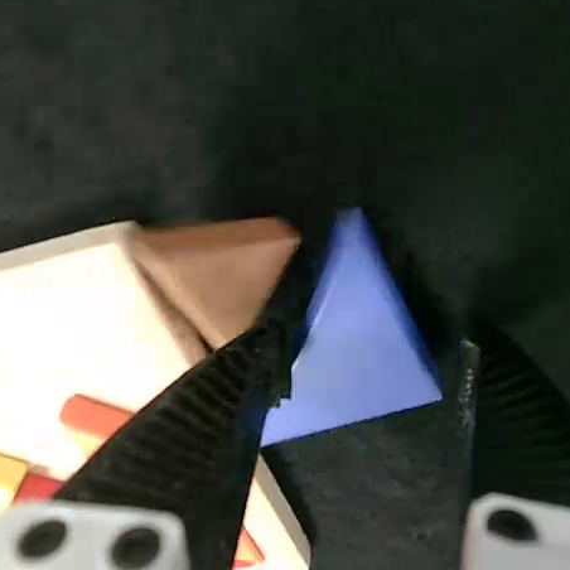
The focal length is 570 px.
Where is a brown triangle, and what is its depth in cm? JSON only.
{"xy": [217, 274], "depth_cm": 10.8}
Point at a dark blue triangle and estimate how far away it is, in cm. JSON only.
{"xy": [356, 324], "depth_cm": 11.9}
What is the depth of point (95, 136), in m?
0.104
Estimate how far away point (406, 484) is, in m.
0.158
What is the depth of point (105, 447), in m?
0.090
